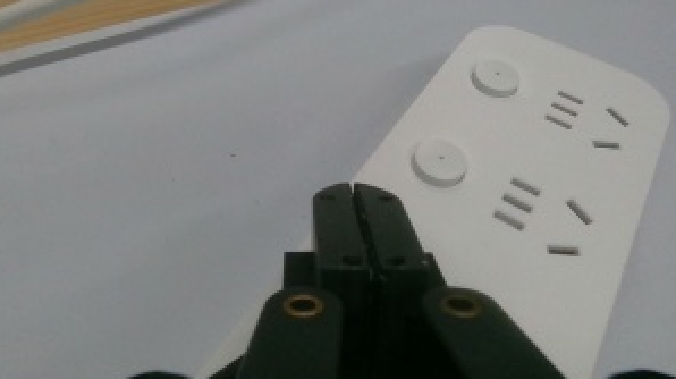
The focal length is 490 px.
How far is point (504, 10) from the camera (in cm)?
23.0
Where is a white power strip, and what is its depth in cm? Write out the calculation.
Position in the image: (516, 155)
Endpoints: (426, 86), (629, 247)
Size in the image = sqrt((629 - 426)^2 + (247 - 86)^2) = 259 px
Real size: about 6.9 cm
Distance from the camera = focal length * real size / size in the image = 490 * 6.9 / 259 = 13.1 cm
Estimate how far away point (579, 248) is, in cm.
11.8
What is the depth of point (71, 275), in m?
0.142
